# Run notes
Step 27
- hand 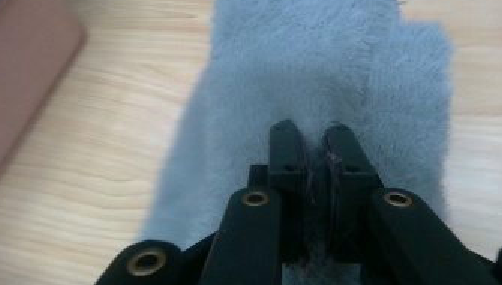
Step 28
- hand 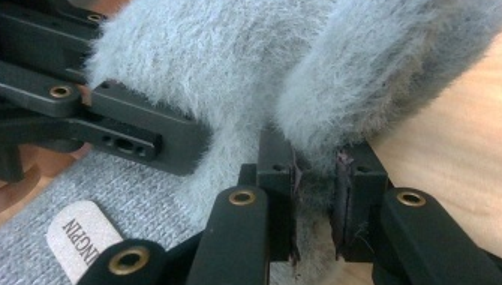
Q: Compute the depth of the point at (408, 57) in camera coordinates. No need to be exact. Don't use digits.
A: seven centimetres
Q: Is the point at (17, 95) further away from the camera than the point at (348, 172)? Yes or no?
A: yes
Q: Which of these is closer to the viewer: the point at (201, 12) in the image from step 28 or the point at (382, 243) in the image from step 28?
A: the point at (382, 243) in the image from step 28
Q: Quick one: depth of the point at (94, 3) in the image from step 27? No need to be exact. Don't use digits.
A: thirty-two centimetres
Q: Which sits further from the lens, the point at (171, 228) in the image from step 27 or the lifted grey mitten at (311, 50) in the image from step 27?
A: the point at (171, 228) in the image from step 27
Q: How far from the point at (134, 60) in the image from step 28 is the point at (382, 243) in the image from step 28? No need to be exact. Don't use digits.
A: ten centimetres
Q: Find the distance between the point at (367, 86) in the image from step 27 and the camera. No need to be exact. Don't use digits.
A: eleven centimetres
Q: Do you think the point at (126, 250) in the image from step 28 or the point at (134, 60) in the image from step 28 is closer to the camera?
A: the point at (126, 250) in the image from step 28
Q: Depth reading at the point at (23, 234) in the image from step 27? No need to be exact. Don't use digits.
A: twenty-three centimetres
